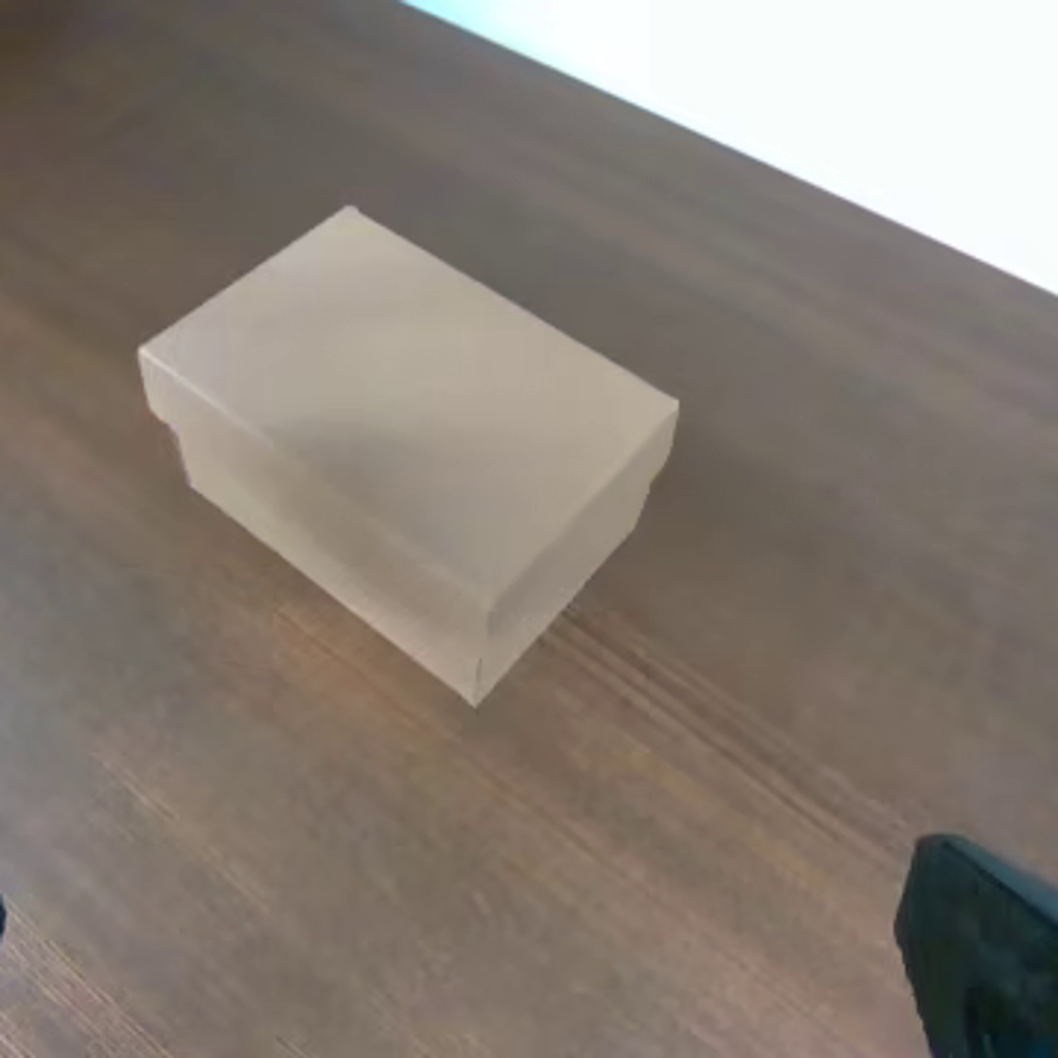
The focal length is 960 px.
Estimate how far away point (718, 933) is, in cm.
38.9
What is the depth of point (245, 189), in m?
0.64
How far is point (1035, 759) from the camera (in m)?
0.44
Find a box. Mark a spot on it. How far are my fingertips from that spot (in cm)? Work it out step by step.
Where the fingertips would meet: pixel (451, 875), depth ~ 9.5 cm
Box: pixel (418, 439), depth ~ 39.4 cm
Forward = object depth - fingertip depth = 39.4 - 9.5 = 29.9 cm
Right of the fingertips ~ -1.4 cm
Down from the fingertips ~ -7.0 cm
Distance = sqrt(forward**2 + right**2 + down**2) = sqrt(29.9**2 + (-1.4)**2 + (-7.0)**2) = 30.7 cm
